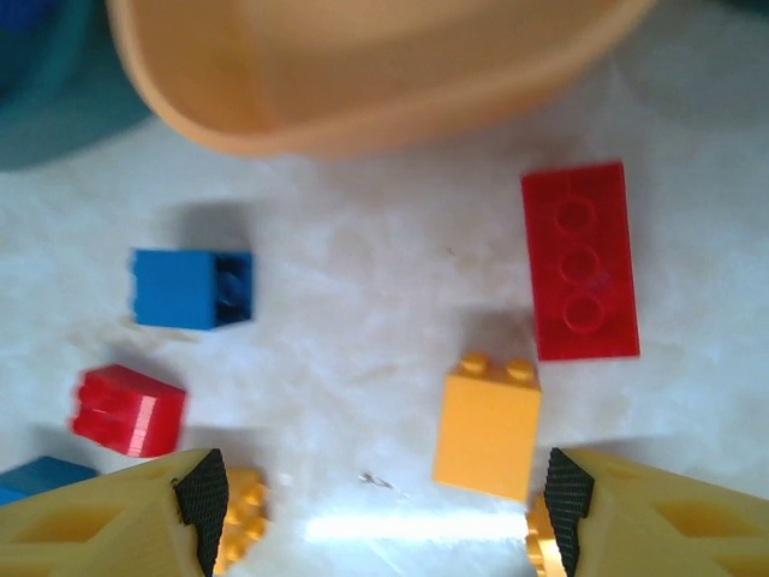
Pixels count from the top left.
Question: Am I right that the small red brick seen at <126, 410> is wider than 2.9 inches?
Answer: no

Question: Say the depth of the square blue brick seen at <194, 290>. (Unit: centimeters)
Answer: Maybe 18.6 centimeters.

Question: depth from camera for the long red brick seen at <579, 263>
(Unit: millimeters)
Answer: About 155 millimeters.

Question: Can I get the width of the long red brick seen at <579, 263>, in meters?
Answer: 0.031 meters wide.

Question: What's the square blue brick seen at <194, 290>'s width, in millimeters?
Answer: The square blue brick seen at <194, 290>: about 32 millimeters.

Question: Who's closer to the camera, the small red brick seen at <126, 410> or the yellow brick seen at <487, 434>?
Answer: The yellow brick is the nearer one.

